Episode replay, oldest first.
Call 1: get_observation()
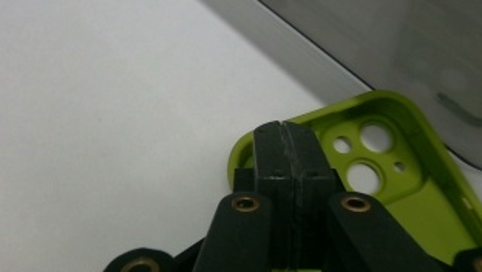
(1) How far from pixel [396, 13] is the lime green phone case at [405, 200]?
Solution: Approximately 3 inches.
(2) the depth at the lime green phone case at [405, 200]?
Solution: Approximately 5 inches.
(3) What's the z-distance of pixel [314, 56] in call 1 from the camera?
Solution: Approximately 6 inches.
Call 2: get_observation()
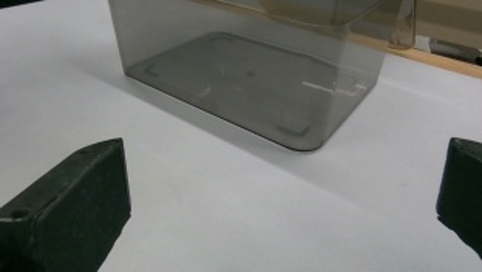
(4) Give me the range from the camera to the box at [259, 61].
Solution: Approximately 9 inches.
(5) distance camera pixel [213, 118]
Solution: Approximately 11 inches.
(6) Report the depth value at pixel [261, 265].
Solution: Approximately 7 inches.
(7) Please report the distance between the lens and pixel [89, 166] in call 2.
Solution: Approximately 3 inches.
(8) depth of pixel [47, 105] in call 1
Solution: Approximately 5 inches.
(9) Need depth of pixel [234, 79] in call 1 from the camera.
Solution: Approximately 6 inches.
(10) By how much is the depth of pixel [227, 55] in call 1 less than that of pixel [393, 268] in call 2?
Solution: 1 inch.
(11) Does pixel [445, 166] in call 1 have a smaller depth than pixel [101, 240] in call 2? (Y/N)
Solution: N.
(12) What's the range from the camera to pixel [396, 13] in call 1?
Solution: Approximately 5 inches.
